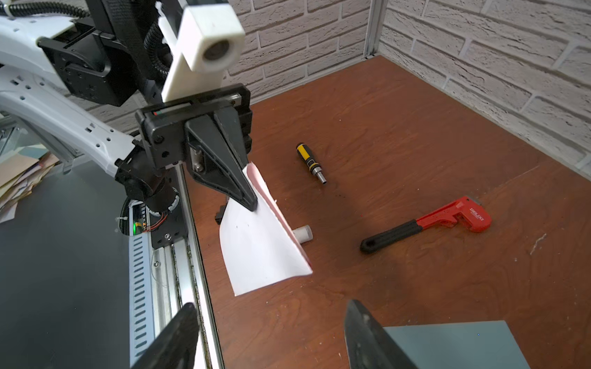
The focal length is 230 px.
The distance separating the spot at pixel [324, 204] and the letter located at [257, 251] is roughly 308 mm.
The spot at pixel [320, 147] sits 586 mm from the camera.
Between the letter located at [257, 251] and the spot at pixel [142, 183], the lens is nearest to the letter located at [257, 251].
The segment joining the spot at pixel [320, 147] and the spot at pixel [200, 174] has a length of 412 mm.
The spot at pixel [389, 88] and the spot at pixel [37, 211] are 975 mm apart.
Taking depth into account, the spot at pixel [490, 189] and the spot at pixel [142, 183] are 655 mm apart.
